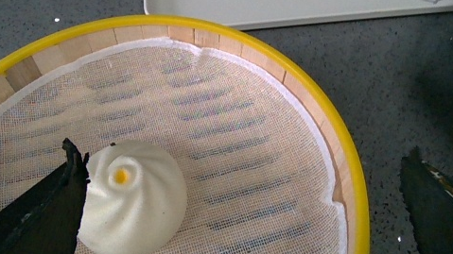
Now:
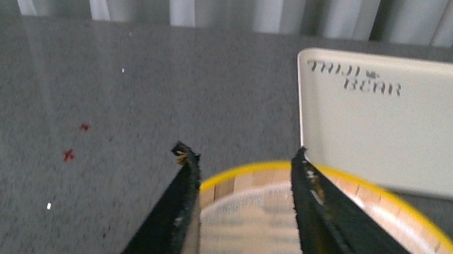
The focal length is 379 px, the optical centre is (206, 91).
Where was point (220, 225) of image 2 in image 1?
[28, 120]
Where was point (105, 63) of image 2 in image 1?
out of view
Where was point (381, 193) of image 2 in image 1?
[221, 32]
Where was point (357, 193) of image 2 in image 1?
[194, 39]
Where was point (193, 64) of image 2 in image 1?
out of view
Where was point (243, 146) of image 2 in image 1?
[75, 21]
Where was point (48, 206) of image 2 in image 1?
out of view
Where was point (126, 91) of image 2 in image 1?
out of view
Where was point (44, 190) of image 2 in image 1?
out of view
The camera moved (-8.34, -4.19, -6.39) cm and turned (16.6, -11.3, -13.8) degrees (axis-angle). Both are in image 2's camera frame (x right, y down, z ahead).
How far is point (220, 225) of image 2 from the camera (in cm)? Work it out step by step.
In image 1: (28, 120)
Lens distortion: small
With the camera's turn undone = (28, 120) rotated by (-16.6, 11.3, 13.8) degrees = (91, 194)
Disparity in x = 91 - 220 = -129 px
Pixels from centre = 91 - 206 = -115 px
Depth = (focal length × move right - pixels from centre × move ahead) / disparity = (379 × (-8.34) - (-115) × (-6.39)) / (-129) = (-3160.86 - 734.85) / (-129) = -3895.71 / (-129) = 30.2 cm
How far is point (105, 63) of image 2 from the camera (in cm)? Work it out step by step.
In image 1: out of view, so can't triangulate
Estimated depth ≈ 56.9 cm
